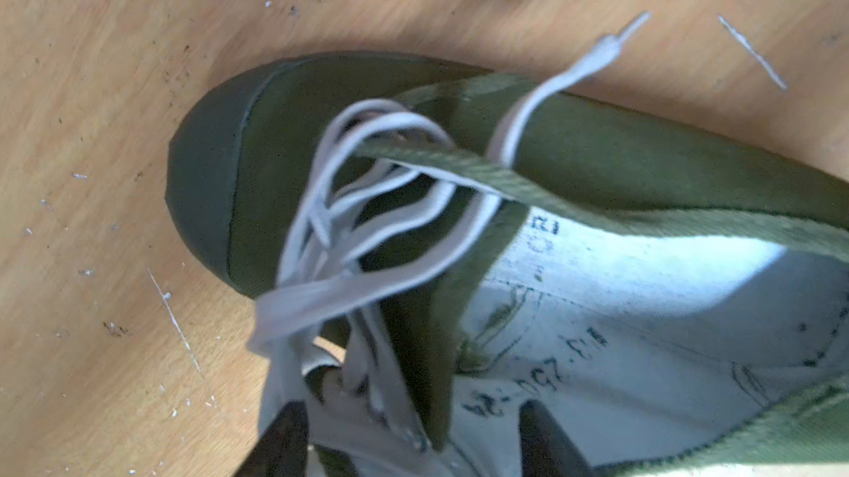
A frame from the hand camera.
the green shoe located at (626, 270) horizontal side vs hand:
Right.
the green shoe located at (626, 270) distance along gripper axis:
54 mm.
